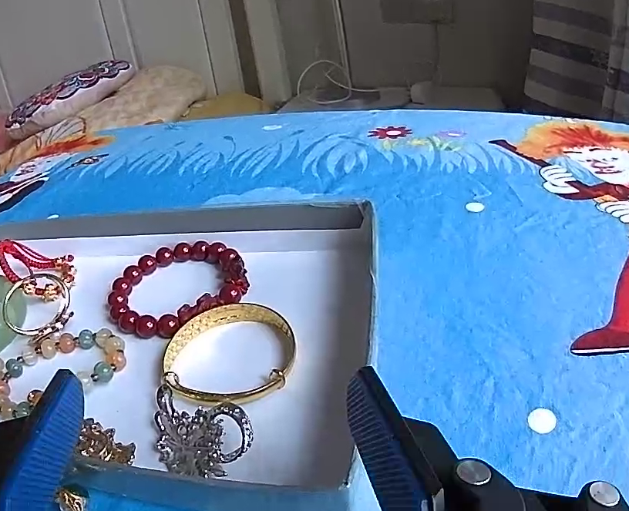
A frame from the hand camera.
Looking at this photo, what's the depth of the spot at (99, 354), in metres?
0.223 metres.
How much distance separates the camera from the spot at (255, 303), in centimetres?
24.6 centimetres.
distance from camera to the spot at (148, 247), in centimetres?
29.3 centimetres.
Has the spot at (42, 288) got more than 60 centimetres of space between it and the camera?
No.
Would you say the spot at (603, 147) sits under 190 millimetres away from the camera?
No.
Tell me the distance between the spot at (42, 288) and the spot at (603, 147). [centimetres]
48.1 centimetres.
